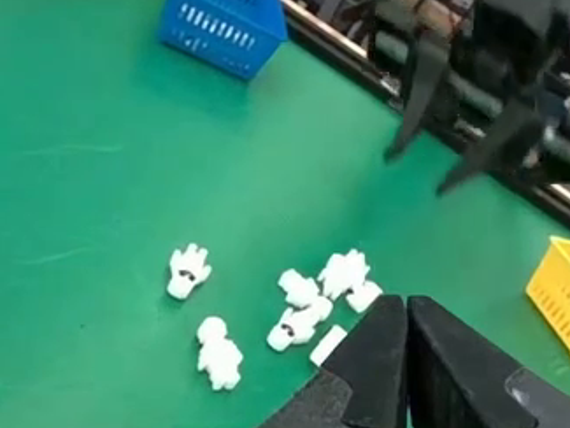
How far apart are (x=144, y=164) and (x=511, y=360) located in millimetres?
331

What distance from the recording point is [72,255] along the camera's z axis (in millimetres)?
288

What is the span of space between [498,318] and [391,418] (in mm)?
420

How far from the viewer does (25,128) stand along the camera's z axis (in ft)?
1.14

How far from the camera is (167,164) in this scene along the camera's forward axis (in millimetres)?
390

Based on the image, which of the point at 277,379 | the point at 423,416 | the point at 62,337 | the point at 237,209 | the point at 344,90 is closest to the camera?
the point at 423,416

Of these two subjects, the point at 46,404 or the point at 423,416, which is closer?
the point at 423,416

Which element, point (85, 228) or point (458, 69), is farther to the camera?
point (458, 69)

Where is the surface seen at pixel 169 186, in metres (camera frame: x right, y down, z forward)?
(-0.072, -0.017, 0.371)

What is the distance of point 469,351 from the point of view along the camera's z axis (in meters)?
0.08

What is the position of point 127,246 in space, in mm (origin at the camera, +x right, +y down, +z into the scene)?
(-82, 17, 310)

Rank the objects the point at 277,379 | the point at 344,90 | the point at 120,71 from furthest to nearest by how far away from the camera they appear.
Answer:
the point at 344,90, the point at 120,71, the point at 277,379

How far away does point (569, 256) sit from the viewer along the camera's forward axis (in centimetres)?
46.8

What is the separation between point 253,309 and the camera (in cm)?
31.6

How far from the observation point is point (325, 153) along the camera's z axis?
20.82 inches

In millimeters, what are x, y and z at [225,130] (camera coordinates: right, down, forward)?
(-46, -67, 467)

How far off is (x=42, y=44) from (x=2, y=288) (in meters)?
0.24

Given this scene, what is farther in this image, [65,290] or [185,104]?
[185,104]

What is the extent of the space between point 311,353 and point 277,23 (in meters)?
0.38

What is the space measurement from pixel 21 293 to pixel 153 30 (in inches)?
14.31

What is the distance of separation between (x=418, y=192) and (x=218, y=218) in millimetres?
269

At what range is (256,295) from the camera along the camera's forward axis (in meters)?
0.33

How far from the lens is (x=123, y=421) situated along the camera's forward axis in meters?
0.23
